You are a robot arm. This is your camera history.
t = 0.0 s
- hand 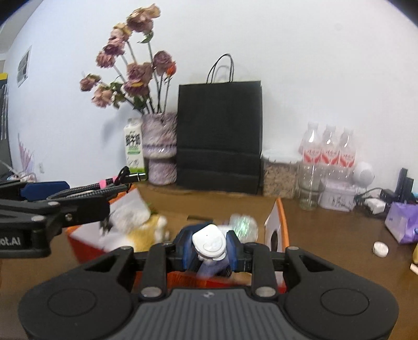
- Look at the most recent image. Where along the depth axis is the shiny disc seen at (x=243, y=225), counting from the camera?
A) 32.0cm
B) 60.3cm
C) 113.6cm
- A)
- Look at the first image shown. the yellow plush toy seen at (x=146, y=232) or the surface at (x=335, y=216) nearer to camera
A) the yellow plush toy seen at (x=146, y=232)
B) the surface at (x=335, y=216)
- A)
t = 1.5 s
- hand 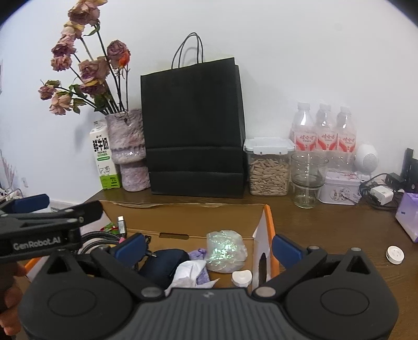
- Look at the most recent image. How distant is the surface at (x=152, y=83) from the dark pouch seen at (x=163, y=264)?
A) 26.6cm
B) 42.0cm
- B)
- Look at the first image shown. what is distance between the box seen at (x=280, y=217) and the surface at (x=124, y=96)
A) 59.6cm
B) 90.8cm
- A)
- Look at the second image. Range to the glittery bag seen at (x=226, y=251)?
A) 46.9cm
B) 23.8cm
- B)
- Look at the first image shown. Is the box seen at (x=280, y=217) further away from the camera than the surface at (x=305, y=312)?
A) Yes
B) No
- A)
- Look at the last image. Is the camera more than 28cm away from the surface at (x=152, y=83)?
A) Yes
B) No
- A)
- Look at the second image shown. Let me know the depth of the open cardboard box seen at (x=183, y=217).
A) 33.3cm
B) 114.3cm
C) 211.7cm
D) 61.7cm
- A)
